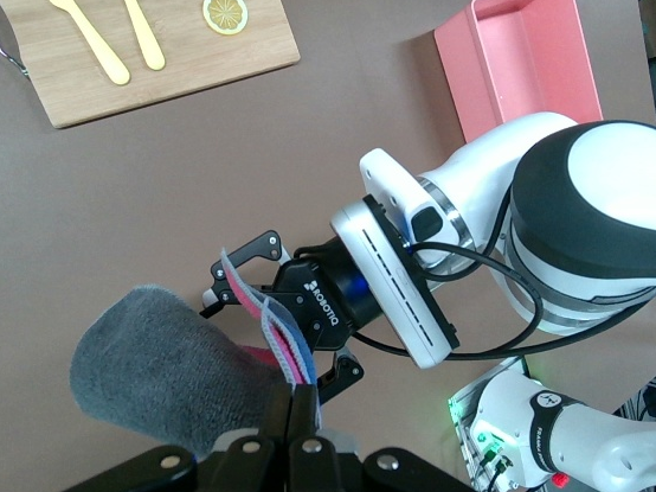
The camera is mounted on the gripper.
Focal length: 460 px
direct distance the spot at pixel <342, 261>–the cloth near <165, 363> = 155mm
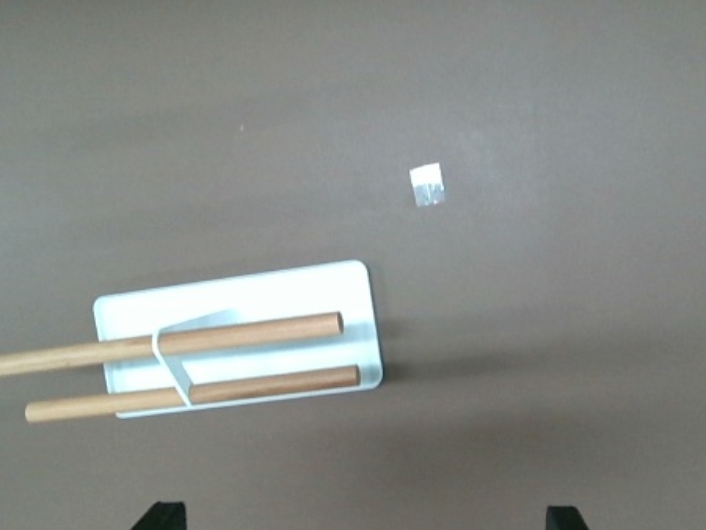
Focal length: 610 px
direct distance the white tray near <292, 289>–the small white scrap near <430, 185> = 141mm
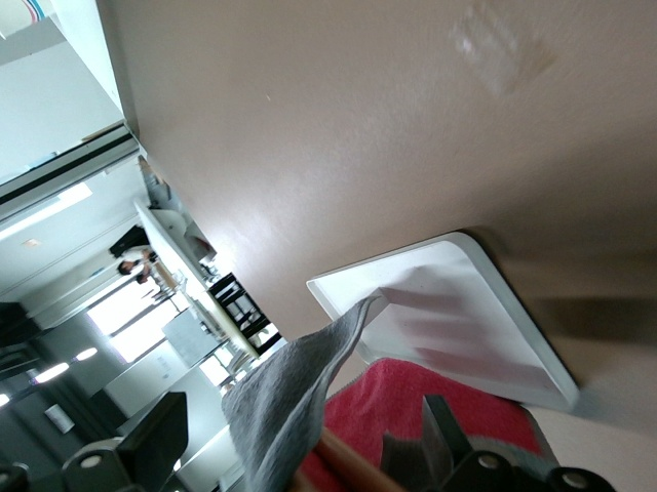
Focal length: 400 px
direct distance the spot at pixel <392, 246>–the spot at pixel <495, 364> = 90mm
